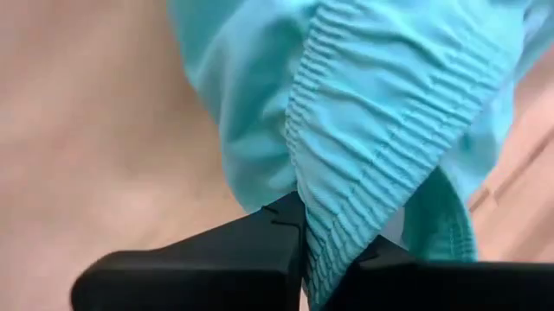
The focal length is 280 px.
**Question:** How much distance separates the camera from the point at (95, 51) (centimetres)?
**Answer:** 14.9 centimetres

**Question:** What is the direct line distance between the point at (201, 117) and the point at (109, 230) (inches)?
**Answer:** 3.4 inches

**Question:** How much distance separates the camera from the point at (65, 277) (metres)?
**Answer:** 0.162 metres

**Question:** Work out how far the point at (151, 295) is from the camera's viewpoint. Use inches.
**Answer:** 1.4 inches

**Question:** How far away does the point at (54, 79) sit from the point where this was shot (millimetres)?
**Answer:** 146 millimetres

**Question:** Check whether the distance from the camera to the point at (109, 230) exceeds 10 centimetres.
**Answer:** yes

